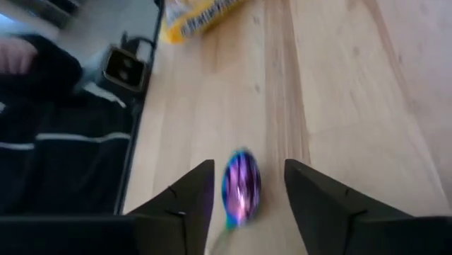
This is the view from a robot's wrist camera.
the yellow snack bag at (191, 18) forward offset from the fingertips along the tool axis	12.7 centimeters
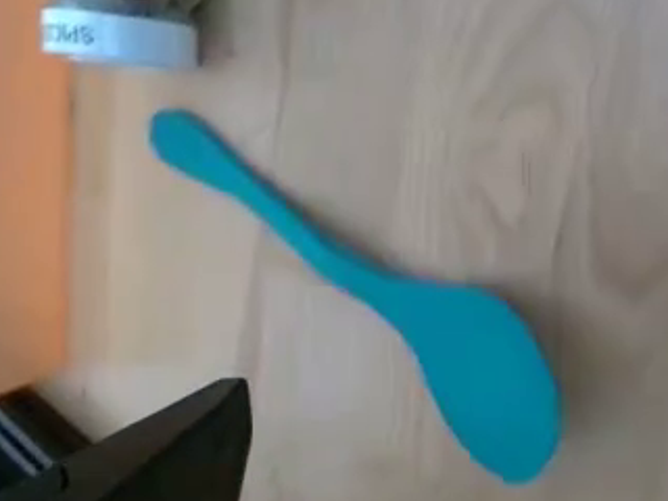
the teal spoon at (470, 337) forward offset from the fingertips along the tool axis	5.7 centimeters
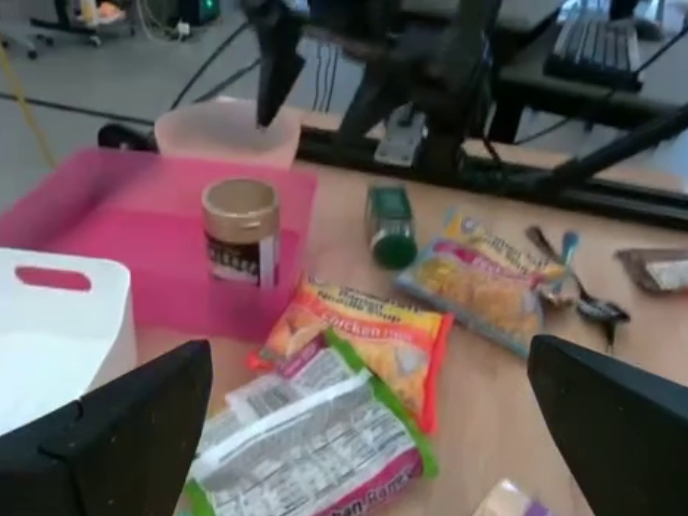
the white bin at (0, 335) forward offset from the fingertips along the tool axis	22.8 centimeters
